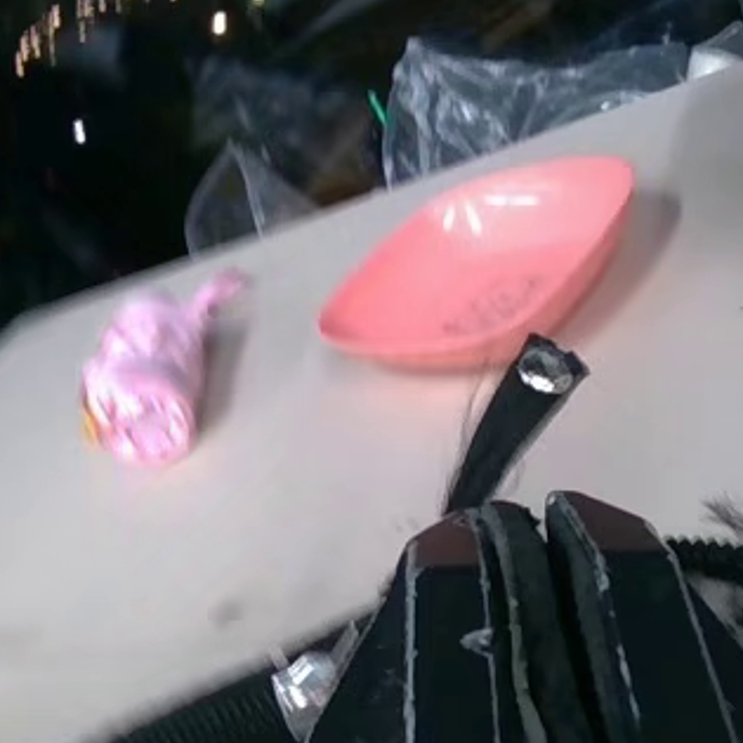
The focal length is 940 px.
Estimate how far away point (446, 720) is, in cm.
6.3
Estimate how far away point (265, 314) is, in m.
0.557
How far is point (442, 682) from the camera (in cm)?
6.6
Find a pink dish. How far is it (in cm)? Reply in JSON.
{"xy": [498, 255], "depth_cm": 45.1}
